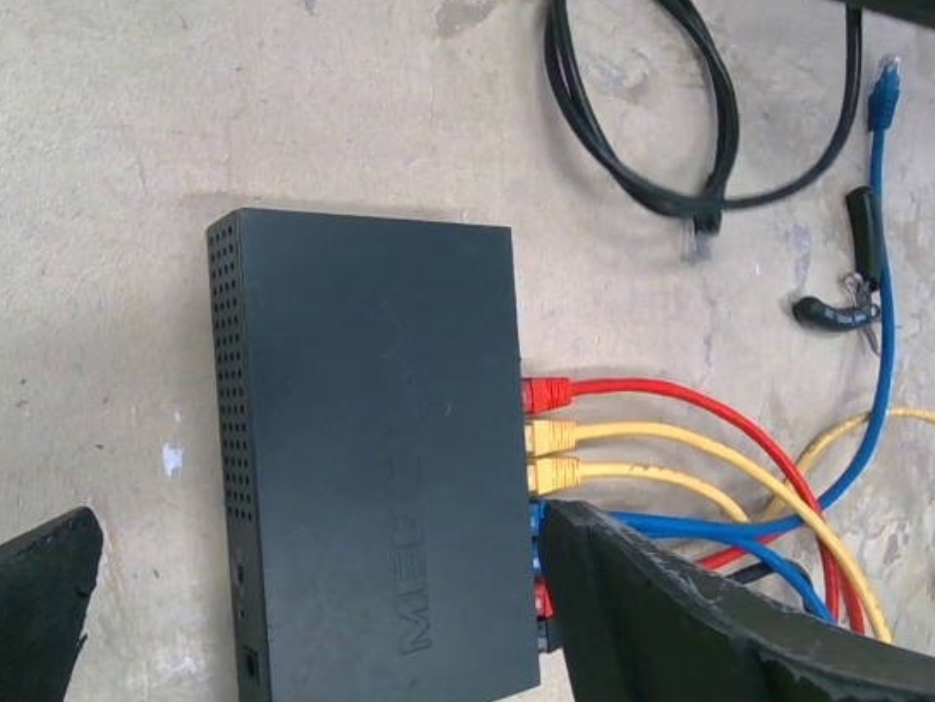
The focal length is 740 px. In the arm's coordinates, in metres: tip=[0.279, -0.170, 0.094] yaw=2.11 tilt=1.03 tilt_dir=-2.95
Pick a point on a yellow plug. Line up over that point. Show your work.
Yellow plug: pixel (549, 435)
Where the gripper would land: (203, 497)
Error right in the picture: about 0.122 m
Error up in the picture: about 0.021 m
Picture right, in the arm's axes = (cos(yaw), sin(yaw)) = (cos(2.11), sin(2.11)) = (-0.513, 0.858)
Picture up, in the arm's axes = (-sin(yaw), cos(yaw)) = (-0.858, -0.513)
Move = error right * picture right + error up * picture up = 0.122 * (-0.513, 0.858) + 0.021 * (-0.858, -0.513) = (-0.081, 0.094) m
Target = tip + move = (0.279, -0.170) + (-0.081, 0.094) = (0.198, -0.076) m
Length of the move = sqrt((-0.081)^2 + 0.094^2) = 0.124 m
Lined up before moving (within 0.02 m)? 0.124 >= 0.02, so no
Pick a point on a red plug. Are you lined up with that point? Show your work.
Red plug: pixel (544, 388)
Where the gripper would land: (203, 497)
Error right in the picture: about 0.120 m
Error up in the picture: about 0.038 m
Picture right, in the arm's axes = (cos(yaw), sin(yaw)) = (cos(2.11), sin(2.11)) = (-0.513, 0.858)
Picture up, in the arm's axes = (-sin(yaw), cos(yaw)) = (-0.858, -0.513)
Move = error right * picture right + error up * picture up = 0.120 * (-0.513, 0.858) + 0.038 * (-0.858, -0.513) = (-0.094, 0.083) m
Target = tip + move = (0.279, -0.170) + (-0.094, 0.083) = (0.185, -0.087) m
Length of the move = sqrt((-0.094)^2 + 0.083^2) = 0.125 m
Lined up (within 0.02 m)? 0.125 >= 0.02, so no
